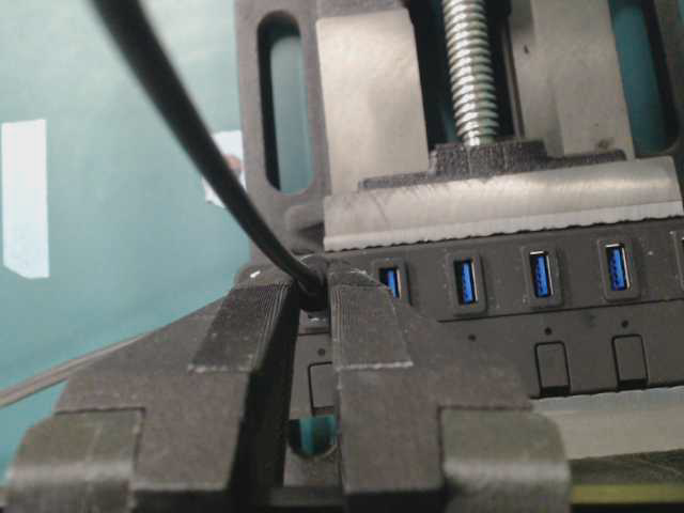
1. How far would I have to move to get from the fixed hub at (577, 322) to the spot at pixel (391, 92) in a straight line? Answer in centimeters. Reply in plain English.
Taking depth into account, the fixed hub at (577, 322) and the spot at pixel (391, 92) are 9.7 centimetres apart.
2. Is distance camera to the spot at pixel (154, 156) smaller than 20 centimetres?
No.
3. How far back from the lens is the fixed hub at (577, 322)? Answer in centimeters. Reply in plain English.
Relative to the camera, the fixed hub at (577, 322) sits at a depth of 18.9 centimetres.
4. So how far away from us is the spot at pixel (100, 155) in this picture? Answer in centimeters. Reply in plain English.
The spot at pixel (100, 155) lies at roughly 26.7 centimetres from the camera.
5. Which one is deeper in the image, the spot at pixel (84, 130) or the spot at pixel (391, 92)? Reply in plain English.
Of the spot at pixel (391, 92) and the spot at pixel (84, 130), the camera is farther from the spot at pixel (84, 130).
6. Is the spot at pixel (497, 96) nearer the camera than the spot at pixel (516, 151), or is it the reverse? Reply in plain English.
Checking the spot at pixel (497, 96) against the spot at pixel (516, 151), the one with less depth is the spot at pixel (516, 151).
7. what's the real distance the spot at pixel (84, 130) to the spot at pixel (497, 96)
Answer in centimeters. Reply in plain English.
The estimated distance from the spot at pixel (497, 96) to the spot at pixel (84, 130) is 15.6 centimetres.
